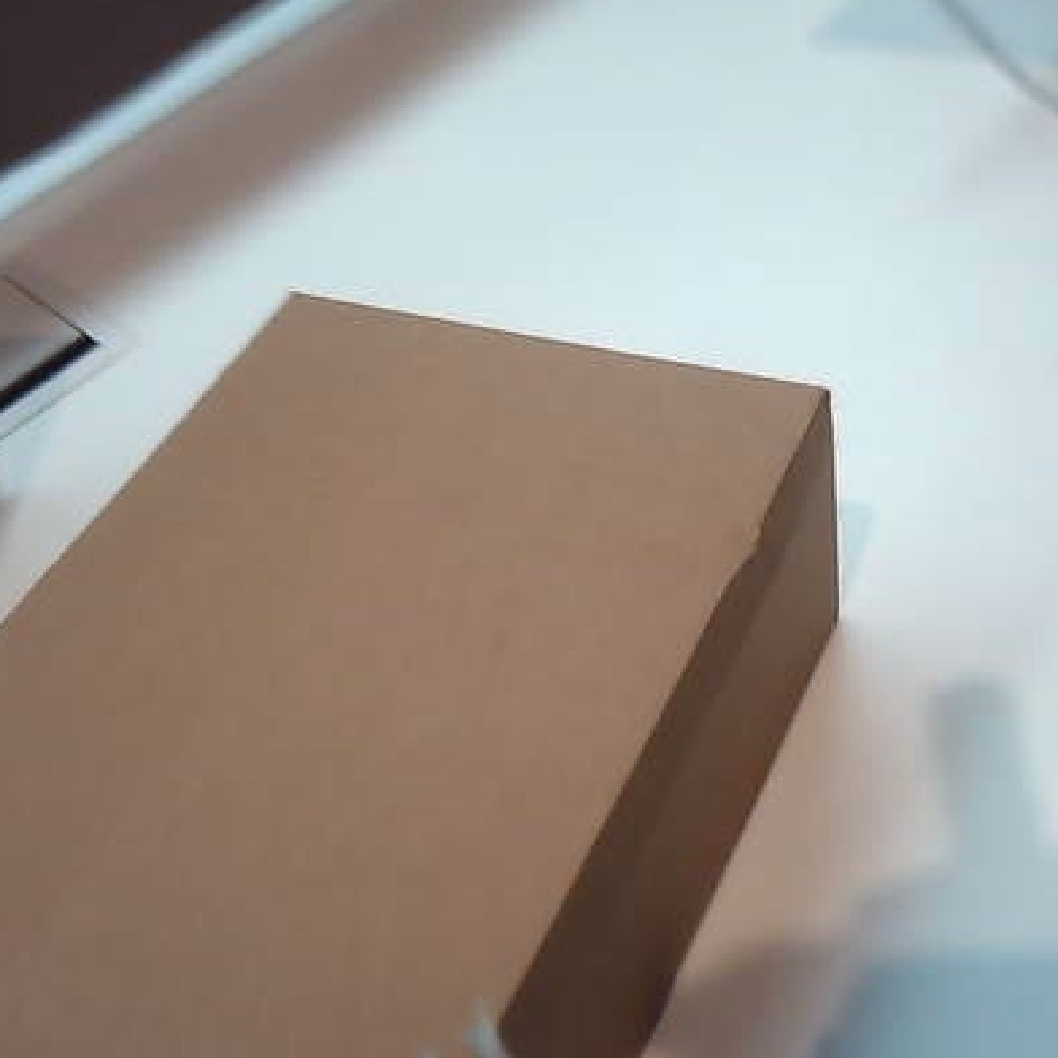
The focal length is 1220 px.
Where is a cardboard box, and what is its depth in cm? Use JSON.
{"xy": [303, 792], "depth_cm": 25.5}
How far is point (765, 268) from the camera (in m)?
0.474
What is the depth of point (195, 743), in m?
0.268
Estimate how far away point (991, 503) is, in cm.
38.2
